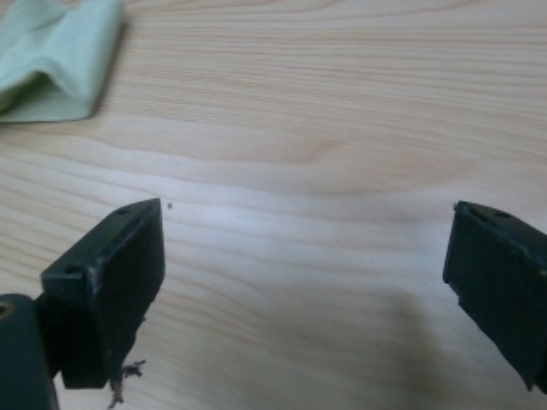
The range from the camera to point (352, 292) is 13 cm.
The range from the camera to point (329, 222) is 14 cm.
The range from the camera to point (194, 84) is 18 cm.
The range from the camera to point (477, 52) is 17 cm.
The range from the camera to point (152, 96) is 18 cm.
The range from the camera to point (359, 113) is 16 cm.
